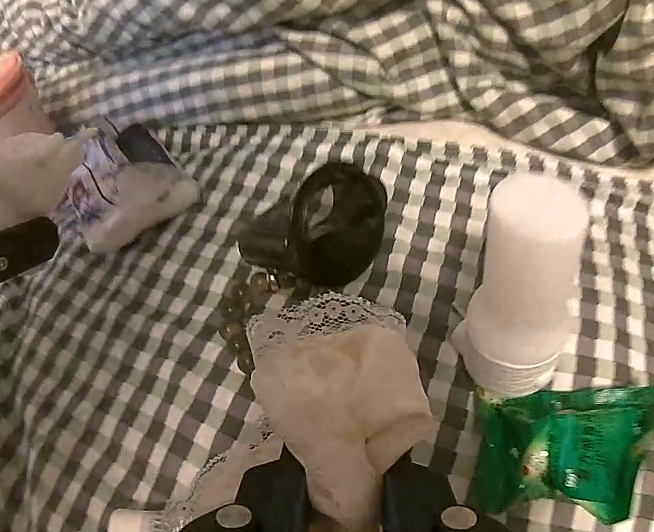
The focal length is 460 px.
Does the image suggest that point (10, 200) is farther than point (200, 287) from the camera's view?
No

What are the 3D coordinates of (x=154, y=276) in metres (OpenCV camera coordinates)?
(-0.105, 0.005, 0.264)

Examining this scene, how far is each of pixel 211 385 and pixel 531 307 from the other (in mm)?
149

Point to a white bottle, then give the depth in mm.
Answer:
[525,281], 136 mm

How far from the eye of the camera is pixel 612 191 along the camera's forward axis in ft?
0.80

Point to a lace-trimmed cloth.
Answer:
[344, 400]

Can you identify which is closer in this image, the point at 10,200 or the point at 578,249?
the point at 578,249

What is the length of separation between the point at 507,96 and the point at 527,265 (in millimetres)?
198

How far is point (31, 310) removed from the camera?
0.26 meters

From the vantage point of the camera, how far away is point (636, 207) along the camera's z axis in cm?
23.4

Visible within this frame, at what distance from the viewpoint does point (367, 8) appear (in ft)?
0.90

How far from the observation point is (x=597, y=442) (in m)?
0.14

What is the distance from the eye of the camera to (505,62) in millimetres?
273

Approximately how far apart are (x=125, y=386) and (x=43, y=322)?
9.0 cm

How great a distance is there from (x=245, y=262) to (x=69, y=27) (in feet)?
0.89

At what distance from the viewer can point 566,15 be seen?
215mm

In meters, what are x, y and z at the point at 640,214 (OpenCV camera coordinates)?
(0.189, -0.036, 0.231)

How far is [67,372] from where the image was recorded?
8.94 inches

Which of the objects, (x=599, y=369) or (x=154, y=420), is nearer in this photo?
(x=599, y=369)
